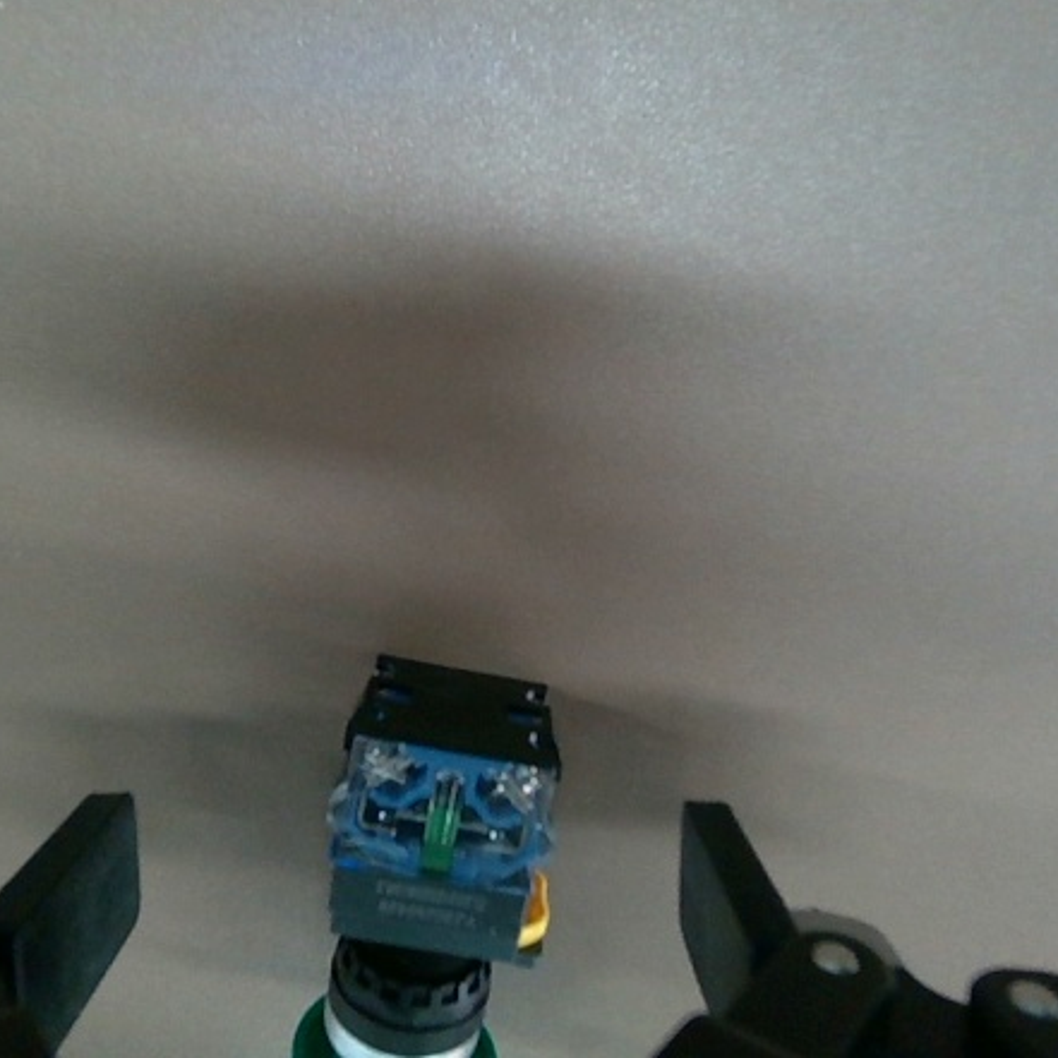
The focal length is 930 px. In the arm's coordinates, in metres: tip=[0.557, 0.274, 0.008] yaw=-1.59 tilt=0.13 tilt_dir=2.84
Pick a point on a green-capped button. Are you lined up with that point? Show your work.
Green-capped button: at (449, 833)
Where the gripper would land: (417, 823)
Error right in the picture ≈ 0.007 m
Error up in the picture ≈ 0.007 m
Picture right, in the arm's axes = (cos(yaw), sin(yaw)) = (cos(-1.59), sin(-1.59)) = (-0.019, -1.000)
Picture up, in the arm's axes = (-sin(yaw), cos(yaw)) = (1.000, -0.019)
Move = error right · picture right + error up · picture up = 0.007 · (-0.019, -1.000) + 0.007 · (1.000, -0.019) = (0.007, -0.007) m
New position = tip + move = (0.557, 0.274) + (0.007, -0.007) = (0.564, 0.267) m
Distance to move = √(0.007² + (-0.007)²) = 0.010 m
Lined up (within 0.02 m)? 0.010 < 0.02, so yes
